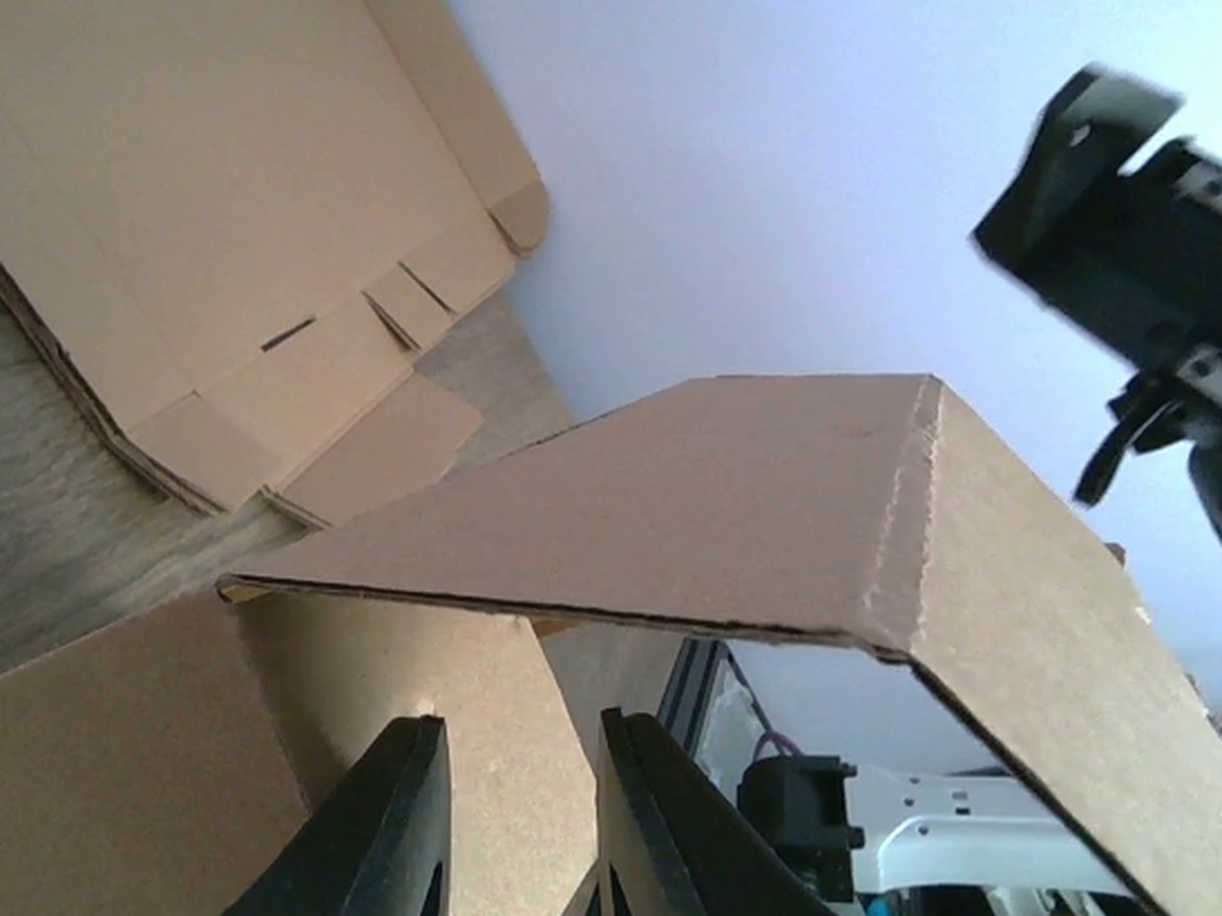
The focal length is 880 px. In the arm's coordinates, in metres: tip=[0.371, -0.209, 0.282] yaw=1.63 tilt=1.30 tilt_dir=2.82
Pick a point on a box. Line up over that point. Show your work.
Box: at (850, 512)
Where the gripper would land: (523, 766)
Error right in the image ≈ 0.018 m
Error up in the image ≈ 0.028 m
Image right, in the arm's axes = (cos(yaw), sin(yaw)) = (cos(1.63), sin(1.63)) = (-0.059, 0.998)
Image up, in the arm's axes = (-sin(yaw), cos(yaw)) = (-0.998, -0.059)
Move = error right × image right + error up × image up = 0.018 × (-0.059, 0.998) + 0.028 × (-0.998, -0.059) = (-0.029, 0.016) m
New position = tip + move = (0.371, -0.209) + (-0.029, 0.016) = (0.342, -0.193) m
Distance to move = √((-0.029)² + 0.016²) = 0.033 m
Lined up before moving (within 0.02 m)? 0.033 ≥ 0.02, so no
